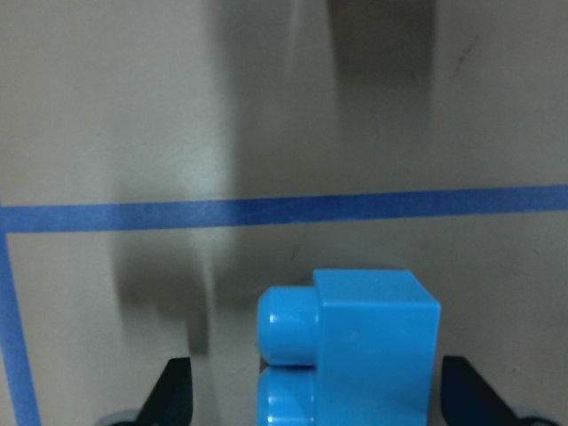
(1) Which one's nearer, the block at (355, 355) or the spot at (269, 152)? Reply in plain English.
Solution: Going with the block at (355, 355).
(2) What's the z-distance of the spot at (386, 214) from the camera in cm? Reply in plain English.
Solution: 15.6 cm or so.
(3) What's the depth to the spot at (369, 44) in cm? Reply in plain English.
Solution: 14.2 cm, roughly.
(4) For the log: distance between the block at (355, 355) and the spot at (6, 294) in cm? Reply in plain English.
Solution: Close to 13.2 cm.
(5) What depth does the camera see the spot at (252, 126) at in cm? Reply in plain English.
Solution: Close to 14.7 cm.
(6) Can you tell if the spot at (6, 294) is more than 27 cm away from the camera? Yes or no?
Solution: no
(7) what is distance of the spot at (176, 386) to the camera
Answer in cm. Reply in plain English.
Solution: About 12.6 cm.
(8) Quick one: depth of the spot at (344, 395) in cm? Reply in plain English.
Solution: Approximately 12.8 cm.
